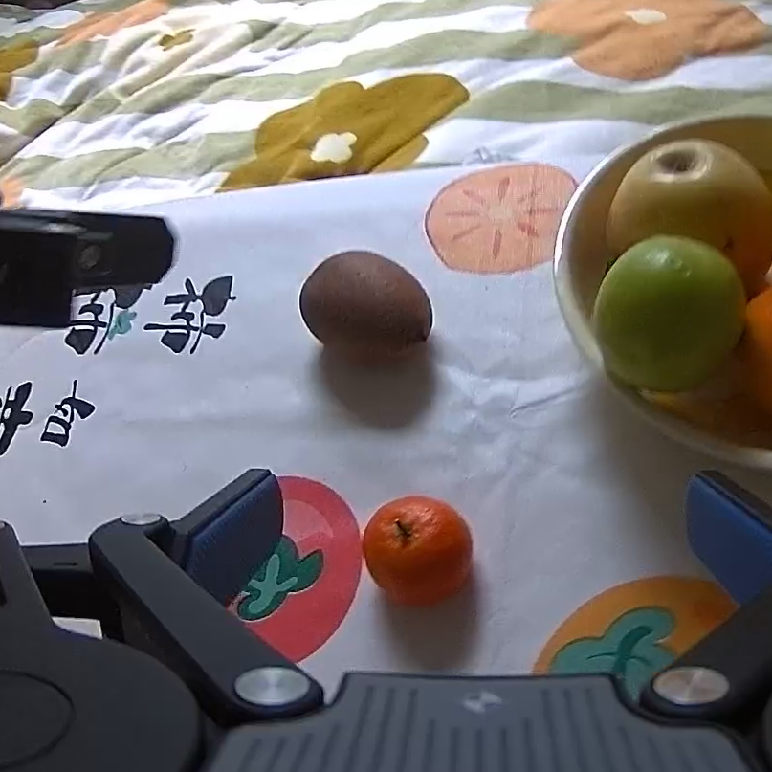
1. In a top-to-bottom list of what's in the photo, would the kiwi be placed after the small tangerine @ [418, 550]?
no
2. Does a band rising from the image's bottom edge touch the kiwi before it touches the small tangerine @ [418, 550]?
no
